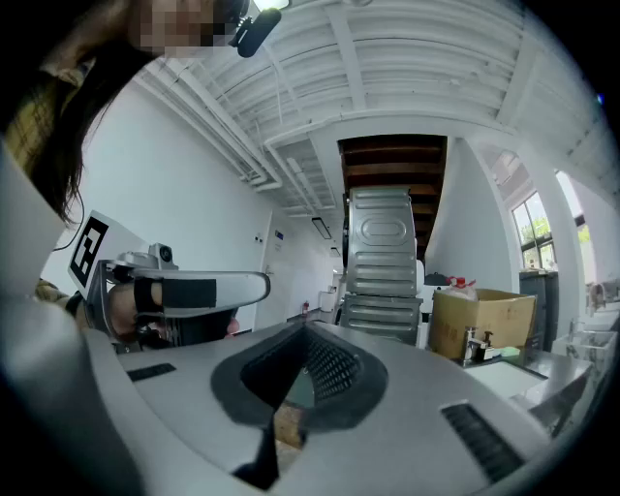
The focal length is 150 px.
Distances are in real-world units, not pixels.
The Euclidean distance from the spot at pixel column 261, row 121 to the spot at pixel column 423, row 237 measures 2.69 m.
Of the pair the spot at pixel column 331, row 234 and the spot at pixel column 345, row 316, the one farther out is the spot at pixel column 331, row 234.
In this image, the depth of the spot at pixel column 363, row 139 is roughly 1.39 m.
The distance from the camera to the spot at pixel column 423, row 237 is 1.90 m.
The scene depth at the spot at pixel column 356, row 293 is 0.91 m.
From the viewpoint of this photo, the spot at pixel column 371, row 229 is 0.98 m away.
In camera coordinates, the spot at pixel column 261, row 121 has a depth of 1.28 m.
